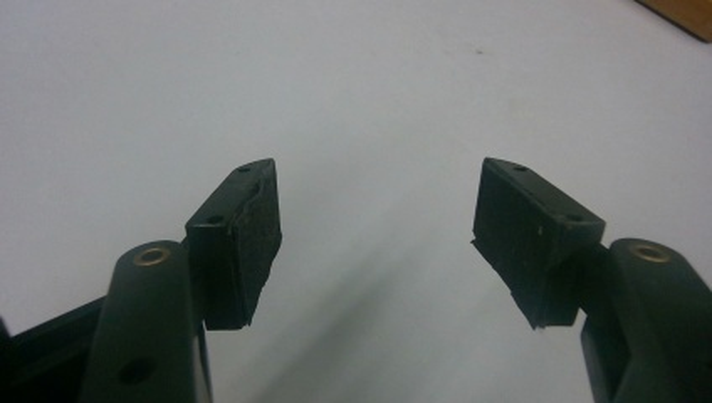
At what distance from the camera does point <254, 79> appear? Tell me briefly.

18.8 centimetres, roughly.

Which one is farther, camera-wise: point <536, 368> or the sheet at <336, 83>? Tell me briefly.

The sheet at <336, 83>, it's more distant.

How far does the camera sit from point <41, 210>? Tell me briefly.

It's about 14.2 centimetres away.

